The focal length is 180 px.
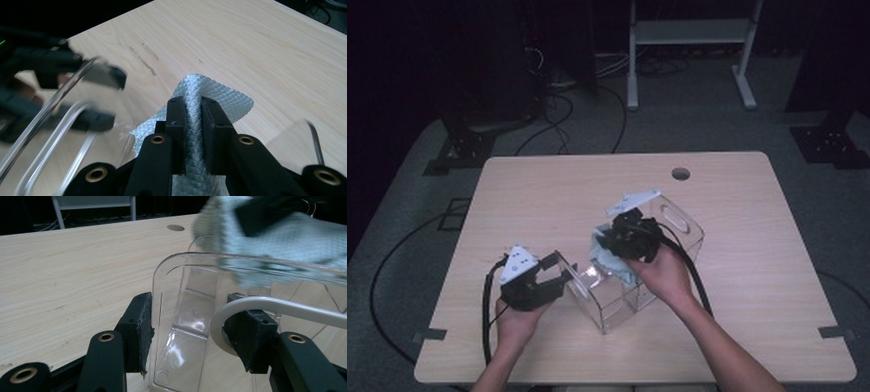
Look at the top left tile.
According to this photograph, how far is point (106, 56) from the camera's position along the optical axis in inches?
13.36

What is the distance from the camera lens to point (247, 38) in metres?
0.348

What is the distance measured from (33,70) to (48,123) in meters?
0.064

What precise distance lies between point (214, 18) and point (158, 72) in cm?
19.0

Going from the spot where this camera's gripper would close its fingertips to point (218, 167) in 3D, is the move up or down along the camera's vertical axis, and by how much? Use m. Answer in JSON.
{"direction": "down", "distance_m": 0.022}

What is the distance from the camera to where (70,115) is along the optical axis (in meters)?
0.124

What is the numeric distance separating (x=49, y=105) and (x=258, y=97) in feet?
0.871

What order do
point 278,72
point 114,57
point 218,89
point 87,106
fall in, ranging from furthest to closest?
point 114,57 → point 278,72 → point 87,106 → point 218,89

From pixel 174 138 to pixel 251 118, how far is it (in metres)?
0.216

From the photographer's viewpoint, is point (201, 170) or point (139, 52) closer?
point (201, 170)

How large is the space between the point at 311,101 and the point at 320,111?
0.018m

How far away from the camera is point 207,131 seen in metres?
0.080

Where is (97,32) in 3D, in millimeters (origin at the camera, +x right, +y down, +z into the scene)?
(-162, -141, 380)

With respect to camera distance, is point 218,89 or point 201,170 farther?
point 218,89

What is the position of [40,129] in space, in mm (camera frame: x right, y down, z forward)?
(-86, 20, 114)

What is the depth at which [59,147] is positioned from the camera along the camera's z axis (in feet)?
0.807

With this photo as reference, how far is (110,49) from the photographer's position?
0.349 metres

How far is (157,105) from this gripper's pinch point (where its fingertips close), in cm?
16.6

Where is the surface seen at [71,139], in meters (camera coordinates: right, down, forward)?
(-0.144, 0.060, 0.251)

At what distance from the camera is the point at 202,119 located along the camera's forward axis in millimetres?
93

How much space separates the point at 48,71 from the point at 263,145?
0.584 feet

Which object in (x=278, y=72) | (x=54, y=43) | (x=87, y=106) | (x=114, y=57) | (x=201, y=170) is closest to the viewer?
(x=201, y=170)

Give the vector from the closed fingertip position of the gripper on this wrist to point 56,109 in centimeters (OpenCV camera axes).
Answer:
(-9.1, 0.1, 1.3)

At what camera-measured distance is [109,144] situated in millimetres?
246

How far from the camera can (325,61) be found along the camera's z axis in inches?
12.07

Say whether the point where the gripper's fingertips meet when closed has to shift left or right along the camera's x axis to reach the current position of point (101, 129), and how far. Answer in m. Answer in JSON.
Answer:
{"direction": "left", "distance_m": 0.065}

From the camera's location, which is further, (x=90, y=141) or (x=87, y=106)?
(x=90, y=141)
